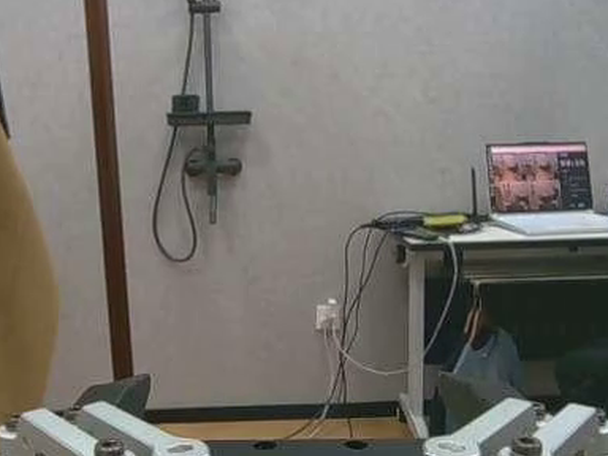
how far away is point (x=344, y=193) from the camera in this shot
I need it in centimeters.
183.7
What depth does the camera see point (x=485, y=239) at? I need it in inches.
59.1
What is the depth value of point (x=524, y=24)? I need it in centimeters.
183.9
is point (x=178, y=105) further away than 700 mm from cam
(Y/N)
Y
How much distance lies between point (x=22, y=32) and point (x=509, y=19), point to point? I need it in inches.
60.5
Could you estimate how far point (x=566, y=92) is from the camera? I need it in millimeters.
1882
